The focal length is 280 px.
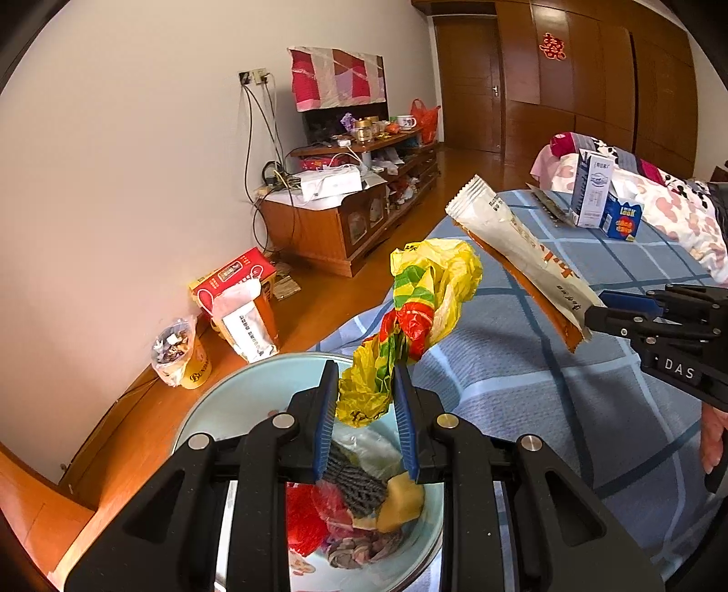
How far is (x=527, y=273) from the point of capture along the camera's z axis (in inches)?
6.74

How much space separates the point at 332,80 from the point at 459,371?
1.604 meters

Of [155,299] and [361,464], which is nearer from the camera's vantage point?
[361,464]

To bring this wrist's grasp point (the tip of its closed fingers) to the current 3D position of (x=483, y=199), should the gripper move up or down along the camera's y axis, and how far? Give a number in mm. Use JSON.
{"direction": "up", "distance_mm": 100}

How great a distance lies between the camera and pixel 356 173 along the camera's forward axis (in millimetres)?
1037

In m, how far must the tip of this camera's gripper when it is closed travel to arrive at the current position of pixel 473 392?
0.101

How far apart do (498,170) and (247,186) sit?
2728 mm

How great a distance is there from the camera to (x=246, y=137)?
110.2cm

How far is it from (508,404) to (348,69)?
5.916 ft

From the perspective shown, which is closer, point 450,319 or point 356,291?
point 450,319

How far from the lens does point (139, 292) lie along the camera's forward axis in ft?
2.823

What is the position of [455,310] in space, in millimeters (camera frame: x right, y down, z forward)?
(40, 5, 120)

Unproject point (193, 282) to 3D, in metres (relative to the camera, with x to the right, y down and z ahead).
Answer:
(-0.764, -0.080, 1.084)

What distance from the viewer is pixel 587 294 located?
0.515ft

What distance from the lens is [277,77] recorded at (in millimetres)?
1088

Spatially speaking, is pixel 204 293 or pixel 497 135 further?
pixel 497 135

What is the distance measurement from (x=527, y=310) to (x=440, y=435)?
0.215 m

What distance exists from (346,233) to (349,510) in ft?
3.676

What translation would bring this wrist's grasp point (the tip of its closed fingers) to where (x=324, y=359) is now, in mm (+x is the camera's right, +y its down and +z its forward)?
(-35, 16, 108)

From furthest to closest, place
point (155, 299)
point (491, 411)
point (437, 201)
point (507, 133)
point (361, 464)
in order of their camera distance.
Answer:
1. point (507, 133)
2. point (437, 201)
3. point (155, 299)
4. point (361, 464)
5. point (491, 411)

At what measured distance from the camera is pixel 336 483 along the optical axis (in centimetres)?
22.4

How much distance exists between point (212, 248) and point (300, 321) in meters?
0.542

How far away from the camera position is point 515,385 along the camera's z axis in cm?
17.8

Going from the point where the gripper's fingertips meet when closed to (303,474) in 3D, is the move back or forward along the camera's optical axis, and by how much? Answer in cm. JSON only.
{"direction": "back", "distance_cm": 6.8}

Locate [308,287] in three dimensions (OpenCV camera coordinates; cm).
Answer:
(-27.1, -6.1, 132.3)

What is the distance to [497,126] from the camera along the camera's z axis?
2.921m

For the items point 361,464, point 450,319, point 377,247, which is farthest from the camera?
point 377,247
